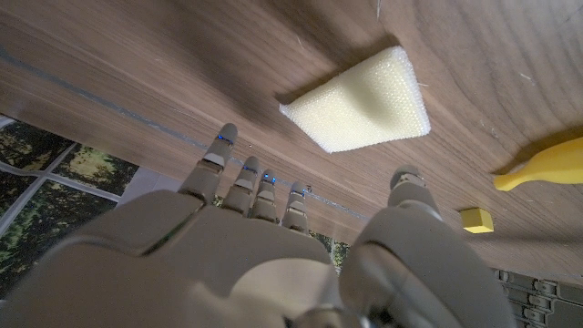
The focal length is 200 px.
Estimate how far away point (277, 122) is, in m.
0.22
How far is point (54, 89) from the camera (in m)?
0.27
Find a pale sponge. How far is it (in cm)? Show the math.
Location: (361, 110)
Endpoints: (314, 140), (417, 85)
Size in the image = √((417 − 314)² + (140 − 85)²) = 117 px
Physical size ≈ 9.4 cm
Distance from the camera = focal length × physical size ÷ size in the image = 200 × 9.4 ÷ 117 = 16.1 cm
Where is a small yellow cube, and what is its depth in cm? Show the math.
Location: (476, 218)
Endpoints: (475, 208), (478, 232)
Size in the image = √((478 − 475)² + (232 − 208)²) = 24 px
Physical size ≈ 3.3 cm
Distance from the camera = focal length × physical size ÷ size in the image = 200 × 3.3 ÷ 24 = 27.5 cm
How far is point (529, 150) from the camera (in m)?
0.18
